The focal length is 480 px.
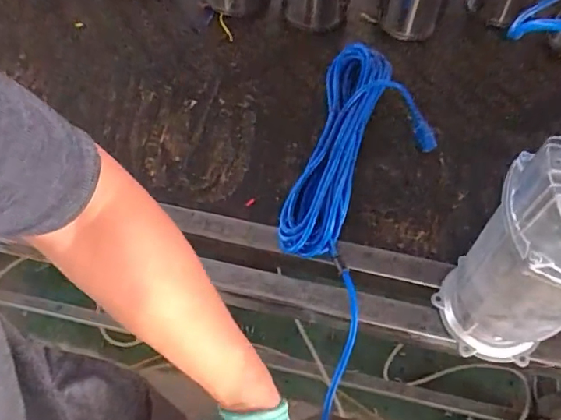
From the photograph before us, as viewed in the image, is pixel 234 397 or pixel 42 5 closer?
pixel 234 397

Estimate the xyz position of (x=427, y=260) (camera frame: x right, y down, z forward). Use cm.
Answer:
(19.3, 6.6, 62.2)

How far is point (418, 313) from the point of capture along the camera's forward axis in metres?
0.593

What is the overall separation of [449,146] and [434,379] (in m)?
0.808

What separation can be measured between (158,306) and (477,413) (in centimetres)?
101.8

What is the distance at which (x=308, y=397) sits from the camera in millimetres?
1168

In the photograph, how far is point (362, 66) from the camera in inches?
28.45

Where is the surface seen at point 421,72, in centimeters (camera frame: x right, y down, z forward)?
(24.3, -23.7, 80.8)

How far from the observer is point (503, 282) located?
421mm

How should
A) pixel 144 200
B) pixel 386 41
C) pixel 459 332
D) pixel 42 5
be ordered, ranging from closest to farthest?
pixel 144 200, pixel 459 332, pixel 386 41, pixel 42 5

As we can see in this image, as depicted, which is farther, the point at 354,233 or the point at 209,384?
the point at 354,233

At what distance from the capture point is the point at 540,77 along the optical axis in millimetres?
862

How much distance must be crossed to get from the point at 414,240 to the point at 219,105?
0.374 m

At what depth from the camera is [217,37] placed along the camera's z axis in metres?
0.883

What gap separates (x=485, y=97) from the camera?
76.2cm

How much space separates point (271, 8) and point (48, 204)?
688 mm

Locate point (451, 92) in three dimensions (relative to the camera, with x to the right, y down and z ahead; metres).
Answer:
(0.280, -0.192, 0.767)

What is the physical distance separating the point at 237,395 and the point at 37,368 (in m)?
0.162

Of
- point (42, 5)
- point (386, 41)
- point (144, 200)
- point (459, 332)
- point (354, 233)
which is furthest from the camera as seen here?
point (42, 5)

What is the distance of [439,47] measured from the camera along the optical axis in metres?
0.819

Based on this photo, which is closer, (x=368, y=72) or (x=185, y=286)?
(x=185, y=286)

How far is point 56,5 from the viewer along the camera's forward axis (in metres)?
1.040

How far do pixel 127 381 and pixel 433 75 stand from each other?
643mm
